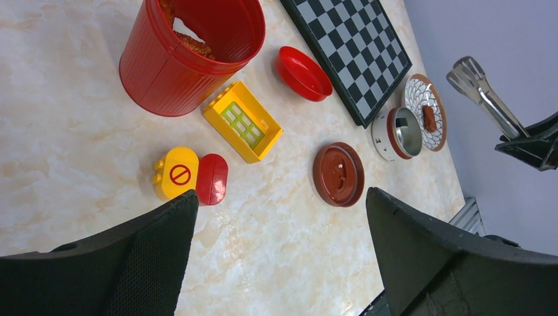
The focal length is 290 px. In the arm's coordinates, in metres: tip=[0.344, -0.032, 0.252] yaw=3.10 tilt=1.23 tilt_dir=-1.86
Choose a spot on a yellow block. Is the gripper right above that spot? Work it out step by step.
Yellow block: at (175, 179)
Spot straight below the gripper: (169, 219)
Offset right in the picture ≈ -0.006 m, ignoring height (the point only appears right of the landing spot because of the viewpoint)
Offset up in the picture ≈ 0.042 m
Picture right, in the arm's axes = (cos(yaw), sin(yaw)) = (cos(3.10), sin(3.10)) = (-0.999, 0.042)
Picture up, in the arm's axes = (-sin(yaw), cos(yaw)) = (-0.042, -0.999)
Move = offset right · picture right + offset up · picture up = -0.006 · (-0.999, 0.042) + 0.042 · (-0.042, -0.999) = (0.004, -0.042) m
Target = tip + move = (0.344, -0.032) + (0.004, -0.042) = (0.348, -0.074) m
Length of the move = √(0.004² + (-0.042)²) = 0.042 m
Lined up (within 0.02 m)? 0.042 ≥ 0.02, so no
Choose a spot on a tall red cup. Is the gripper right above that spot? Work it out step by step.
Tall red cup: at (171, 78)
Spot straight below the gripper: (169, 219)
Offset right in the picture ≈ -0.038 m
Offset up in the picture ≈ 0.122 m
Picture right, in the arm's axes = (cos(yaw), sin(yaw)) = (cos(3.10), sin(3.10)) = (-0.999, 0.042)
Picture up, in the arm's axes = (-sin(yaw), cos(yaw)) = (-0.042, -0.999)
Move = offset right · picture right + offset up · picture up = -0.038 · (-0.999, 0.042) + 0.122 · (-0.042, -0.999) = (0.033, -0.123) m
Target = tip + move = (0.344, -0.032) + (0.033, -0.123) = (0.377, -0.155) m
Length of the move = √(0.033² + (-0.123)²) = 0.127 m
Lined up (within 0.02 m)? 0.127 ≥ 0.02, so no
